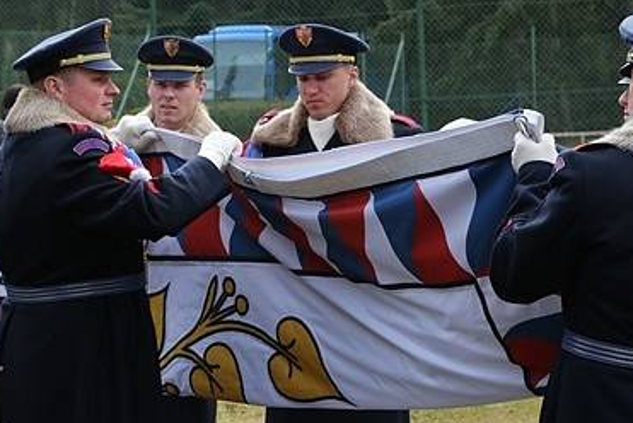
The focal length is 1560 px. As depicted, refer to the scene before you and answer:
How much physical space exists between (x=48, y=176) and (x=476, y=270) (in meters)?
1.26

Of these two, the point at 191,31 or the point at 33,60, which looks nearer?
the point at 33,60

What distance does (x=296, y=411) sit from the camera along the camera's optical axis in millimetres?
4975

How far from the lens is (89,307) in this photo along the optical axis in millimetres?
4497

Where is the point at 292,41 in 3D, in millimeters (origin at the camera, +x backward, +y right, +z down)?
(-5216, -80, -567)

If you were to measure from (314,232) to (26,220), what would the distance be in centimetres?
89

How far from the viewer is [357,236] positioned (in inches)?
184

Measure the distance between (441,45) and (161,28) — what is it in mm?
3579

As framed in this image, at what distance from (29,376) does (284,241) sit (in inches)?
35.5

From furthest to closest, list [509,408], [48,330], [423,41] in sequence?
[423,41] > [509,408] > [48,330]

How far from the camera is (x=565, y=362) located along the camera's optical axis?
12.7 feet

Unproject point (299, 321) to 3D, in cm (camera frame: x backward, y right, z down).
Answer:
(-487, -5, 34)

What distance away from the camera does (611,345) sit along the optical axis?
377 cm

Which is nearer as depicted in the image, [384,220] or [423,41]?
[384,220]

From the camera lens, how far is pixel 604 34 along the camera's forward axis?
829 inches

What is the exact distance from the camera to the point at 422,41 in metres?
19.2

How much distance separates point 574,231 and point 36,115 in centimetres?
165

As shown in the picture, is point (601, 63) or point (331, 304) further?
point (601, 63)

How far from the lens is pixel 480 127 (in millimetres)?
4452

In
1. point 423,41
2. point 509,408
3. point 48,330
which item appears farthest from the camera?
point 423,41

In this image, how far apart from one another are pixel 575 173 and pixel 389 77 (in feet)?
52.5

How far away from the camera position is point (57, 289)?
4489 millimetres

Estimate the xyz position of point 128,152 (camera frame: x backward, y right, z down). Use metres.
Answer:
(-4.60, -0.56, -0.17)
